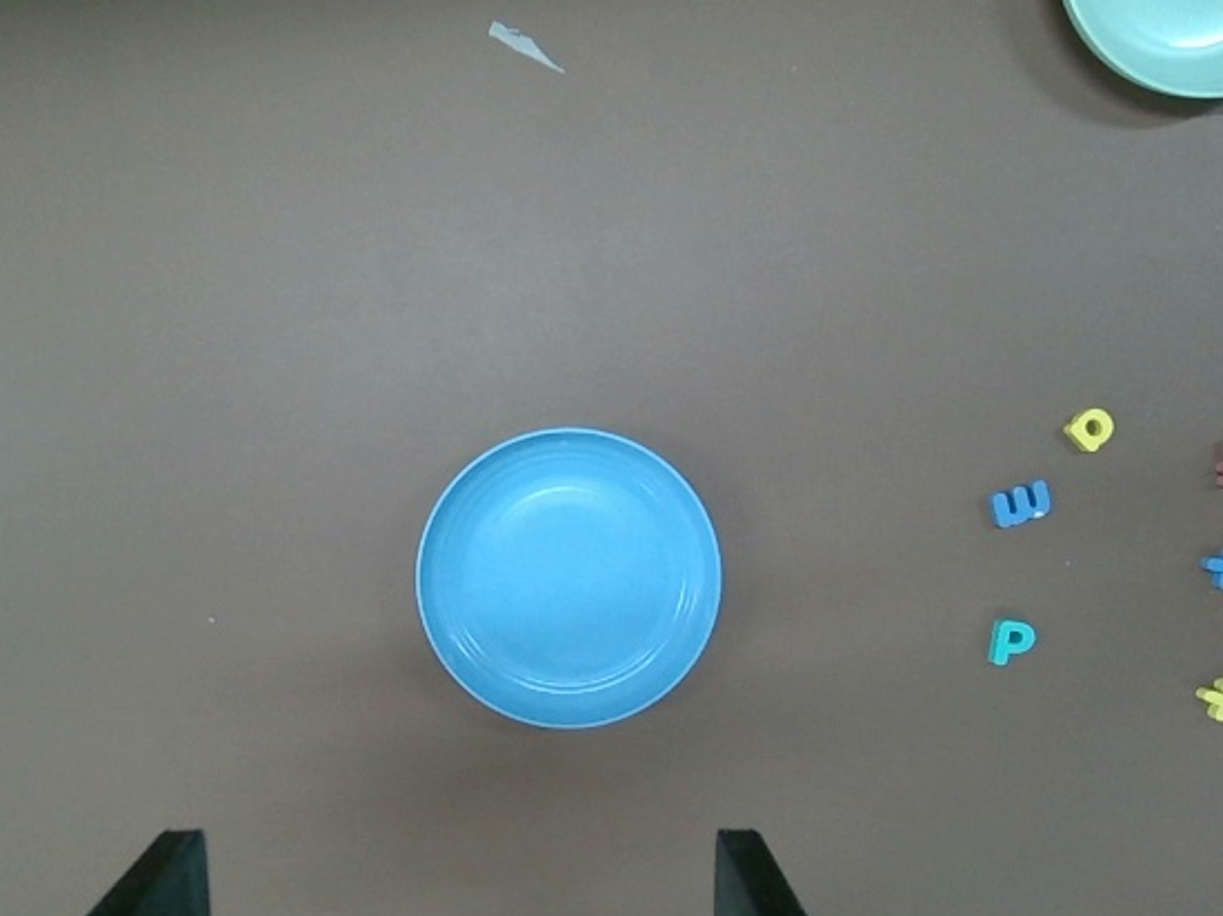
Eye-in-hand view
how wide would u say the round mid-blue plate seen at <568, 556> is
For the round mid-blue plate seen at <568, 556>, the width is 19.6 centimeters.
